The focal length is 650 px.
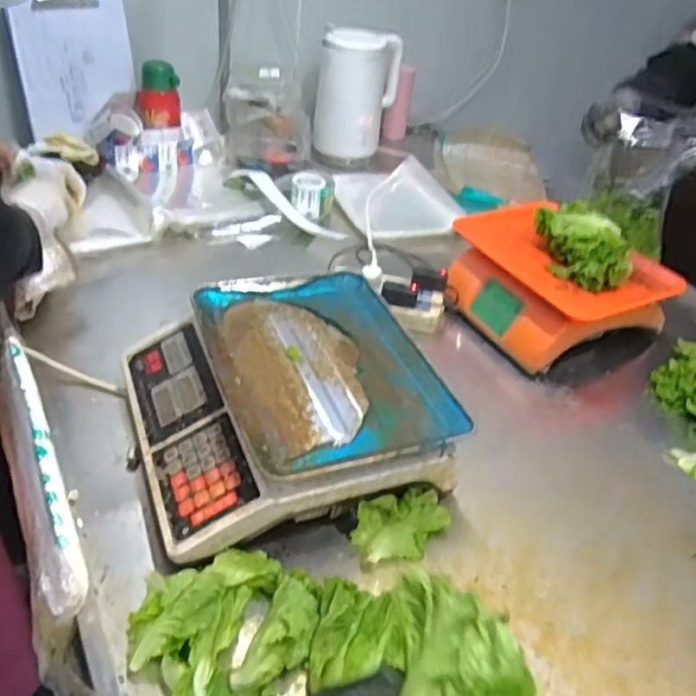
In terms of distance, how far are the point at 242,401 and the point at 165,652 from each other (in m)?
0.243

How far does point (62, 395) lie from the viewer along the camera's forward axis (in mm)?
791

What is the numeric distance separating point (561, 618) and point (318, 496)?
0.871 feet

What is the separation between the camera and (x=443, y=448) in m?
0.653

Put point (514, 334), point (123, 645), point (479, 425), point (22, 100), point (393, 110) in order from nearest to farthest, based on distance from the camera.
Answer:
point (123, 645), point (479, 425), point (514, 334), point (22, 100), point (393, 110)

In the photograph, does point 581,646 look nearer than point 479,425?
Yes

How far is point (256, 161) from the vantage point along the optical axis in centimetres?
132.0

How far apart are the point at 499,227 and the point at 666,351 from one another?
329 millimetres

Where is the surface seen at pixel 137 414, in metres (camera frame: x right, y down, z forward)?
(-0.237, 0.076, 0.738)

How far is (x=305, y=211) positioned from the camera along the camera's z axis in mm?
1208

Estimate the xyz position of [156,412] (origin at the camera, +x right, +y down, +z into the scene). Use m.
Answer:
(-0.213, 0.072, 0.728)

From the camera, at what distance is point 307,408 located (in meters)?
0.690

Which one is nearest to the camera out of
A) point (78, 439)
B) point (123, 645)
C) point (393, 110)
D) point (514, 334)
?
point (123, 645)

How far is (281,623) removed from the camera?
55.7cm

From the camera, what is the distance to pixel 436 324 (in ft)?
3.206

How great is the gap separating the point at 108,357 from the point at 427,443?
0.475 metres

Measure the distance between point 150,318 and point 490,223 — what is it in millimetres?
538

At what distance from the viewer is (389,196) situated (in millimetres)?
1334

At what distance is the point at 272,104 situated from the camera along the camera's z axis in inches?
51.01

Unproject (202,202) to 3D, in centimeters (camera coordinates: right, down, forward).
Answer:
(-29.8, -29.8, 134.0)

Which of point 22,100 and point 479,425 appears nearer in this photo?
point 479,425

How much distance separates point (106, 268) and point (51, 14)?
0.479m

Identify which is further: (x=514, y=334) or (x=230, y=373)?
(x=514, y=334)
